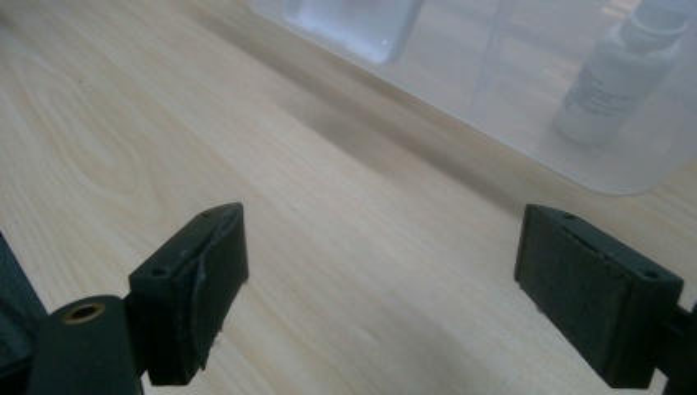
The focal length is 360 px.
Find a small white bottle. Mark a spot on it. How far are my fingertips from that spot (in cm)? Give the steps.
Where the fingertips would meet: at (376, 218), depth ≈ 11.2 cm
Small white bottle: at (612, 78), depth ≈ 15.7 cm
Ahead = object depth − fingertip depth = 15.7 − 11.2 = 4.5 cm
Right of the fingertips ≈ 10.9 cm
Down from the fingertips ≈ -5.9 cm
Total distance = √(ahead² + right² + down²) = √(4.5² + 10.9² + (-5.9)²) = 13.2 cm
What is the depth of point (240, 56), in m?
0.251
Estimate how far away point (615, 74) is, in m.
0.156
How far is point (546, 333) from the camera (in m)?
0.144
